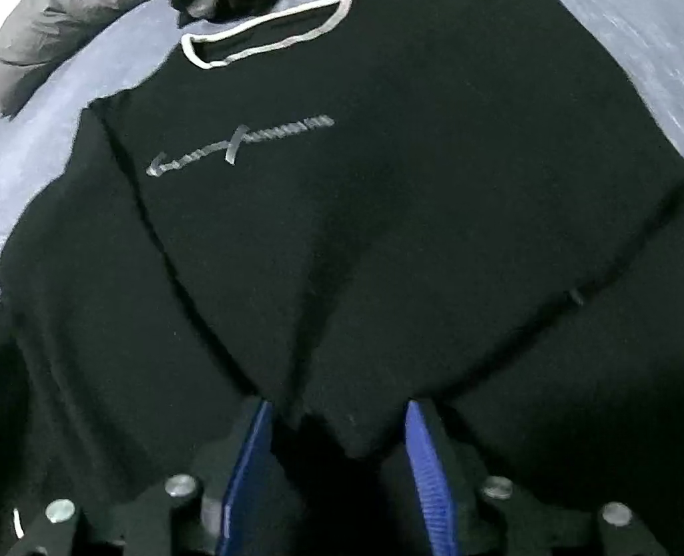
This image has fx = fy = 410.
- Depth-wise, the surface at (344, 359) or the surface at (337, 5): which comes first?
- The surface at (344, 359).
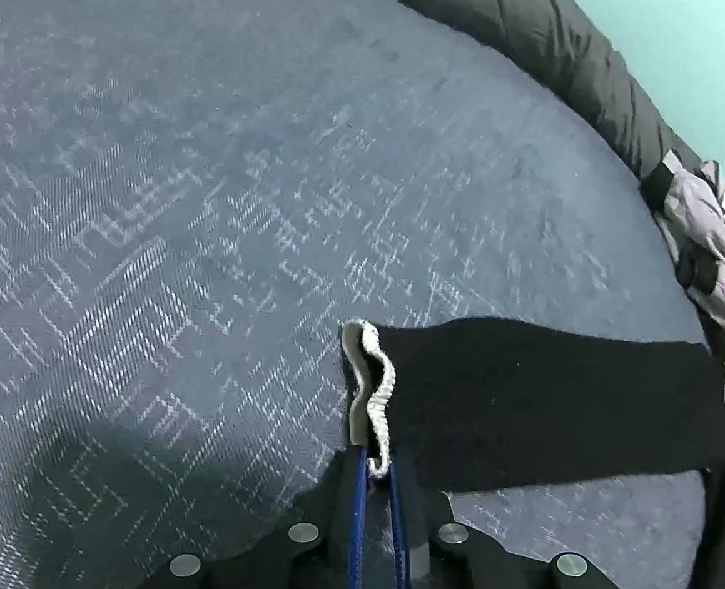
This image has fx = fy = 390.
- Depth-wise, the surface at (144, 71) or the surface at (97, 268): which comes first?
- The surface at (97, 268).
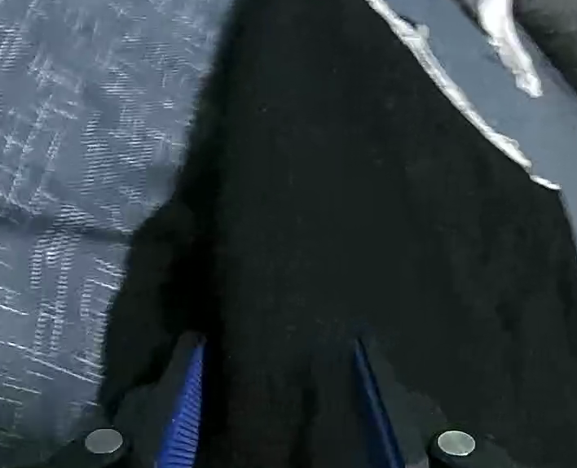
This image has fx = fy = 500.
- Depth-wise, the surface at (574, 220) or the surface at (99, 53): which comes first?
- The surface at (99, 53).
